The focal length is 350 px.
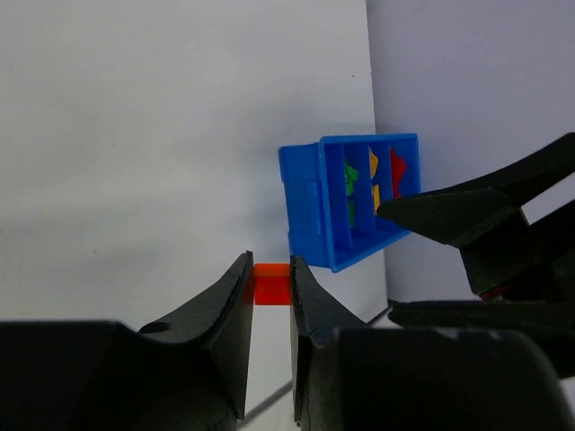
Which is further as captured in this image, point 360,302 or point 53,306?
point 360,302

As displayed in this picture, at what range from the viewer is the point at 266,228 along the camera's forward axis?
1.723 feet

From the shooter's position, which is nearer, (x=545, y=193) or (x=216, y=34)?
(x=216, y=34)

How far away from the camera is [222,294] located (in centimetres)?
9.7

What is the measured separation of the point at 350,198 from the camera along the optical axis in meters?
0.658

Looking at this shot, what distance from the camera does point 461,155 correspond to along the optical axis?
699mm

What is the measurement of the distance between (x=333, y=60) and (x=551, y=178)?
0.518 m

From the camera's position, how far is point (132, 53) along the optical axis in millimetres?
370

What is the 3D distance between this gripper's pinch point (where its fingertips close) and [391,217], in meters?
0.115

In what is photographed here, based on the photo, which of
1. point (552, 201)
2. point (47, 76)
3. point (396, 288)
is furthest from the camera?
point (396, 288)

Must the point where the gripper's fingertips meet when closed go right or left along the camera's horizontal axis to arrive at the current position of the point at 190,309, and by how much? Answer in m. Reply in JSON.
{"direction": "left", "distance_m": 0.018}

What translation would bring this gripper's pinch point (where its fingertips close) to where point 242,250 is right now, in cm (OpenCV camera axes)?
(-5.6, 2.9, 34.2)

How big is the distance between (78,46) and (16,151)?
0.117 meters

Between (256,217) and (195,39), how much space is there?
0.244 meters

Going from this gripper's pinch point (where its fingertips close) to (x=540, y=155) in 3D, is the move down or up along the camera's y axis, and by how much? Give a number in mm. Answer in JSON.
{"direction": "up", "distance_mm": 56}

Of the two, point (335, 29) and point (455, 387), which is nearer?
point (455, 387)

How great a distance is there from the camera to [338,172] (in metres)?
0.577

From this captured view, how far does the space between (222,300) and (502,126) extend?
28.27 inches

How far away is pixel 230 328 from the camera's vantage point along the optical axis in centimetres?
7.8

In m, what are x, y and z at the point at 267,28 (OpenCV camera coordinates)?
(-0.028, -0.280, 0.516)

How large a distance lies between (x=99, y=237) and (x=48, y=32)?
0.631 feet

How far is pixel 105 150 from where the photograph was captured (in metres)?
0.353

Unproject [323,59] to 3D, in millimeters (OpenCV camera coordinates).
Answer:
(67, -281, 622)

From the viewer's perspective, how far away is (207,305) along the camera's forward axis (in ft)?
0.291

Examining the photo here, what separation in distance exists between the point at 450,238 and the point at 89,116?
341mm

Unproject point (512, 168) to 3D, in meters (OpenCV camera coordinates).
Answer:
(0.142, -0.031, 0.218)

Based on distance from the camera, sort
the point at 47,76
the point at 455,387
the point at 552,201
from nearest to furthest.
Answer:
the point at 455,387 → the point at 47,76 → the point at 552,201
